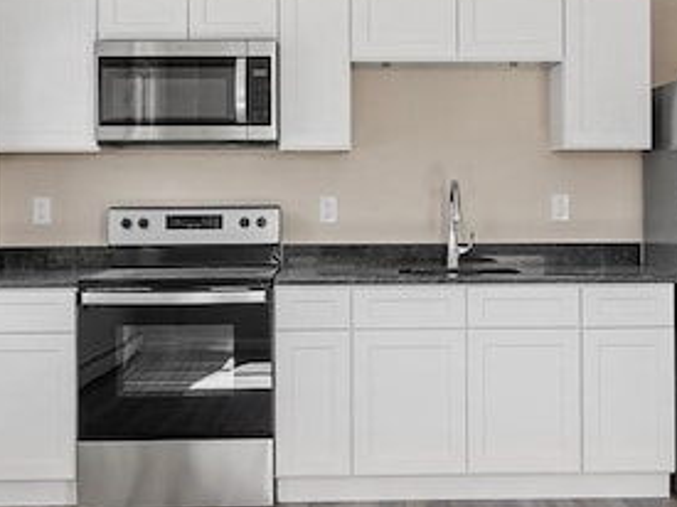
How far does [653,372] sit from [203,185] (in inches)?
80.7

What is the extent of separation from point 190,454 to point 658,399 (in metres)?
1.83

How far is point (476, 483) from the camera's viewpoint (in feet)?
13.9

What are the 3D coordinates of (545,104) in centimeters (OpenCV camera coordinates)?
(92, -66, 465)

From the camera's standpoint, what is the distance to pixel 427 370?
417cm

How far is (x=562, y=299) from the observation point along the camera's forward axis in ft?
13.6

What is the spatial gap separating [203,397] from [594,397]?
5.00 feet

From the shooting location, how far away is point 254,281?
4.08m

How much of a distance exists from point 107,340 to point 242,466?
701 millimetres

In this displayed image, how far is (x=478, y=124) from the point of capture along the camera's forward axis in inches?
183

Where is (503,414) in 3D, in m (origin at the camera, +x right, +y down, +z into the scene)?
(0.65, 0.63, 4.18)

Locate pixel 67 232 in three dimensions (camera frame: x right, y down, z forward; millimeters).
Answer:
(-1184, -97, 4692)

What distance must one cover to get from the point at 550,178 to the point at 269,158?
1.25m

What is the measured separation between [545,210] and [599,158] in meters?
0.33

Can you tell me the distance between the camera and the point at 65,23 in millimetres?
4296

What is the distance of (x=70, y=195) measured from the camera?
4.67 metres

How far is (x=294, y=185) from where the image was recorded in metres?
4.66

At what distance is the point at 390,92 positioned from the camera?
4637 mm
